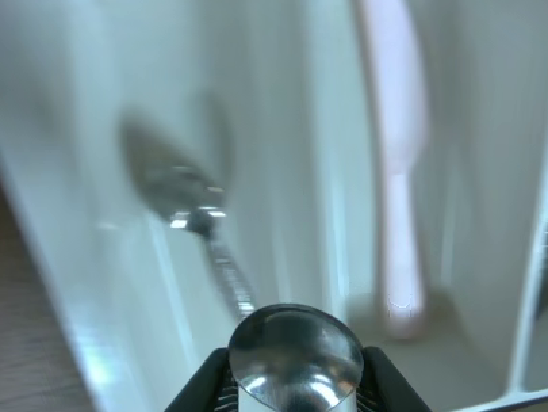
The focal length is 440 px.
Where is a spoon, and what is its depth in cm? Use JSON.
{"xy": [295, 358], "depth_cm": 8.8}
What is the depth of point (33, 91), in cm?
15.7
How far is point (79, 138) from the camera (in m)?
0.17
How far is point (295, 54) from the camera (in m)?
0.17
